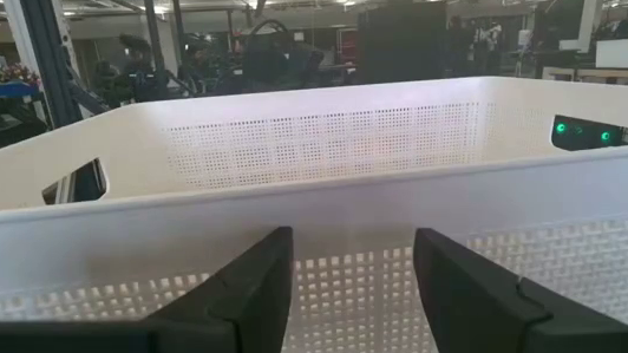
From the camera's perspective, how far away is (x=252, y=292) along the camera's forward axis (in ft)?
0.227

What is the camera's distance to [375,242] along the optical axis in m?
0.116

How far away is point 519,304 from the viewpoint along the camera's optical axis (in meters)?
0.063

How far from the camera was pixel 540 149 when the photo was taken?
0.348m

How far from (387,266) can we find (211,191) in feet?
0.193

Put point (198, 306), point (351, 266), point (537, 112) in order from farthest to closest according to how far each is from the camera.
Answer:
point (537, 112) → point (351, 266) → point (198, 306)

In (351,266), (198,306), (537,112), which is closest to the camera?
(198,306)

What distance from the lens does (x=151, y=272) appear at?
10.9 centimetres

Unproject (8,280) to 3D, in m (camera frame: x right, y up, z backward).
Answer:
(-0.085, -0.029, -0.104)

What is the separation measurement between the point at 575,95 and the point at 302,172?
25.3cm

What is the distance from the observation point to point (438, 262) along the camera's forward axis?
86 mm

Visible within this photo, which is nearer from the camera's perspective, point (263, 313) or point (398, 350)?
point (263, 313)

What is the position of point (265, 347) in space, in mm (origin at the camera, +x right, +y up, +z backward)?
(-11, -38, -82)

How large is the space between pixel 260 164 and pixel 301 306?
0.275 m

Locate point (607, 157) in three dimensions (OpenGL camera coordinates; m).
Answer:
(0.091, 0.006, -0.117)

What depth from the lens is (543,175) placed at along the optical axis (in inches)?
4.57

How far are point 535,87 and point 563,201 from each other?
289mm

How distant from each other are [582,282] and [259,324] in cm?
12.1

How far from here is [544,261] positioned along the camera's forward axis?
4.99 inches

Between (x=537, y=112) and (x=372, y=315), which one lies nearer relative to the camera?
(x=372, y=315)

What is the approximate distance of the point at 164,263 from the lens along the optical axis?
0.109m

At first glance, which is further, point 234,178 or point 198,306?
point 234,178
